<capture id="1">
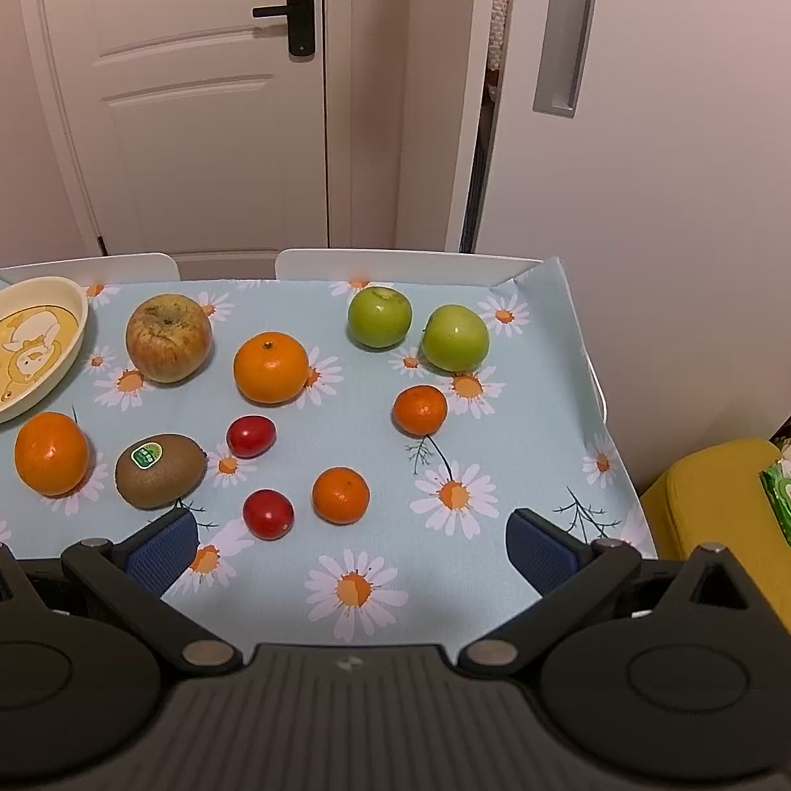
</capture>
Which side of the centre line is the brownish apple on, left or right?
Left
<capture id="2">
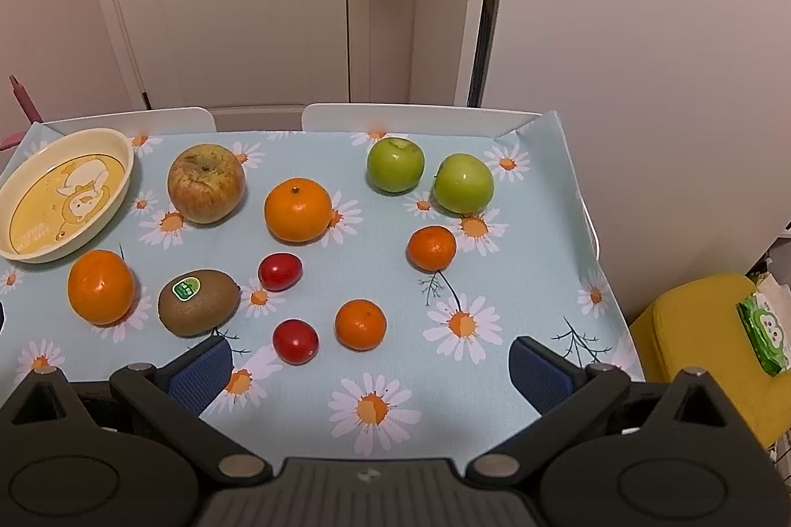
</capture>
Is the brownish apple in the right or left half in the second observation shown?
Left
